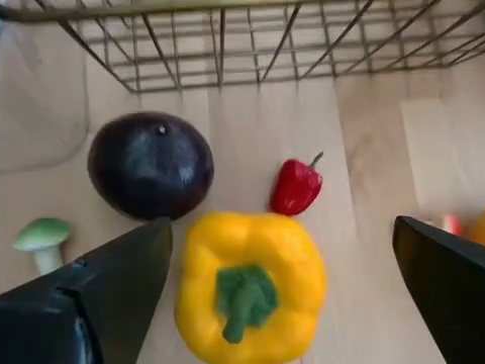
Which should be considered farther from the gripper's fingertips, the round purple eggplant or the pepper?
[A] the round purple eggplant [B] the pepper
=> A
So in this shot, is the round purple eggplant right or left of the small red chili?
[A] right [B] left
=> B
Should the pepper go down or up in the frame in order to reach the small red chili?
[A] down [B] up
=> B
